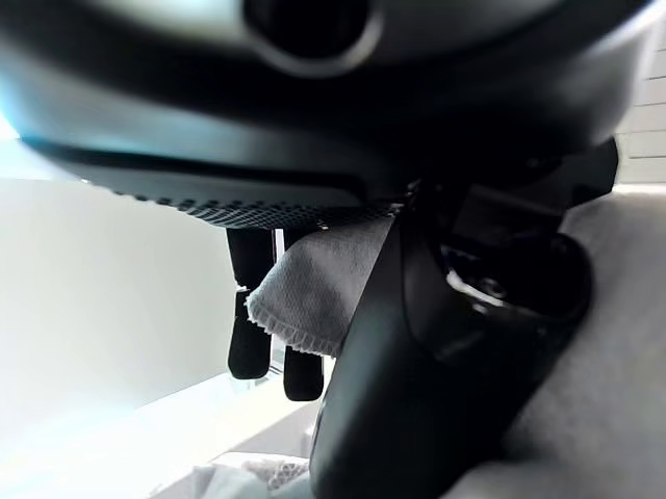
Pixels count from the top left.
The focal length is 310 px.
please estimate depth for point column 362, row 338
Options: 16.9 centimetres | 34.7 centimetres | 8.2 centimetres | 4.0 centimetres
8.2 centimetres

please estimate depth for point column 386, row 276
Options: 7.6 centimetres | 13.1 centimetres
7.6 centimetres

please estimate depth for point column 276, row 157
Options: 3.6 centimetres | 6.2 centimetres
6.2 centimetres

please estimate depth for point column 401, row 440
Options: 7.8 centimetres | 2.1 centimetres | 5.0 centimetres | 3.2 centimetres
7.8 centimetres

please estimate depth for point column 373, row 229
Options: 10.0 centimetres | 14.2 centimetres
10.0 centimetres

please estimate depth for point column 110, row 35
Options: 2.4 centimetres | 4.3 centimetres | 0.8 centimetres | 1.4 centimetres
4.3 centimetres

